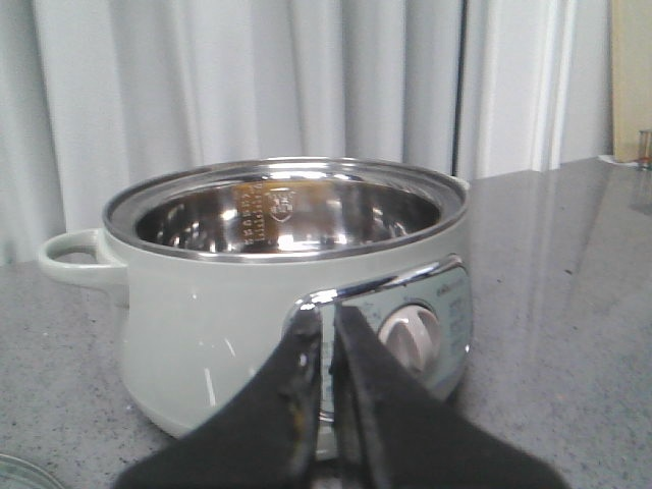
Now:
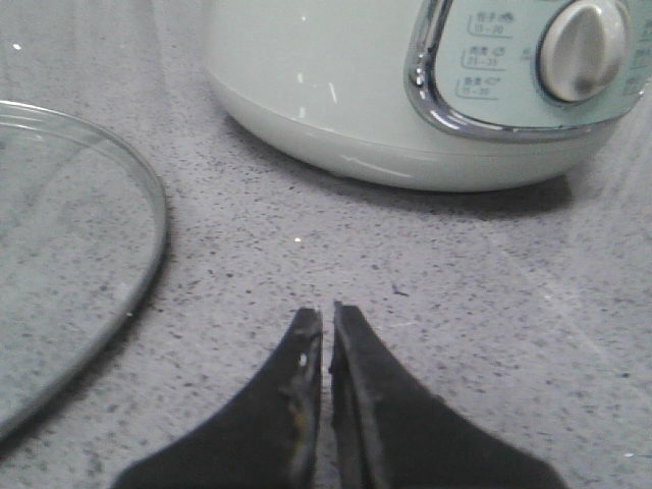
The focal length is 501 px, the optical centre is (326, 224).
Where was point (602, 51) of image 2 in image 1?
[417, 351]
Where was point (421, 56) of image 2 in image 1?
hidden
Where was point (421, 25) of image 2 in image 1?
hidden
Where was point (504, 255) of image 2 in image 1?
out of view
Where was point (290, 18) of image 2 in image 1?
[184, 359]
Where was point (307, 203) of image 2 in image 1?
out of view
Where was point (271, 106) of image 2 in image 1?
[179, 421]
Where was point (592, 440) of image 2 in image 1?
out of view
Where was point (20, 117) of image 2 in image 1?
out of view
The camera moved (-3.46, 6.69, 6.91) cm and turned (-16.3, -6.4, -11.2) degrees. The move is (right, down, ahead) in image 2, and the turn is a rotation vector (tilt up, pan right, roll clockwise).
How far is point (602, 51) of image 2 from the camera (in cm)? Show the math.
Match in image 1: (417, 351)
Lens distortion: small
Without the rotation = (417, 351) rotated by (16.3, 6.4, 11.2) degrees = (459, 228)
Disparity in y = 228 - 51 = 177 px
Pixels from centre = 228 - 224 = 4 px
Depth = (focal length · move down - pixels from centre · move ahead) / disparity = (501 · 6.69 - 4 · 6.91) / 177 = (3351.69 - 27.64) / 177 = 3324.05 / 177 = 18.8 cm
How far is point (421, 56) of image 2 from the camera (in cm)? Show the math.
Match in image 1: hidden, so can't triangulate
Estimated depth ≈ 19.7 cm
